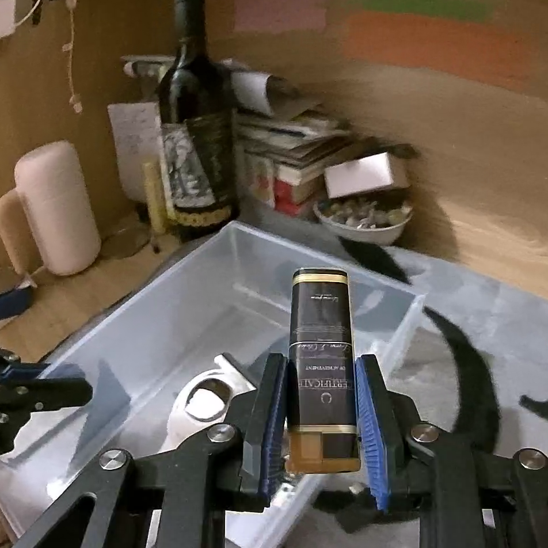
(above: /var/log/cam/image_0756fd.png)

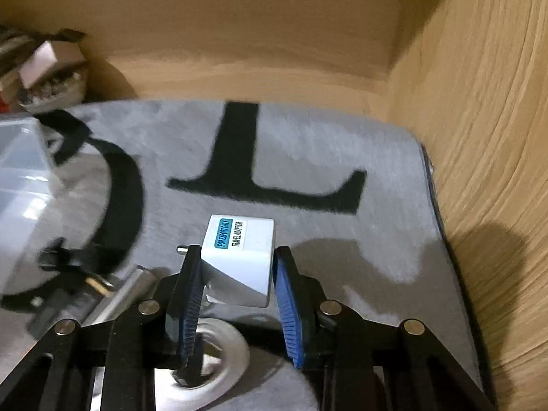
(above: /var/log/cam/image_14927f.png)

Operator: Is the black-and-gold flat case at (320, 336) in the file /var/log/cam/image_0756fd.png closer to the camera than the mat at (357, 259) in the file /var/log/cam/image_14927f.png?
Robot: yes
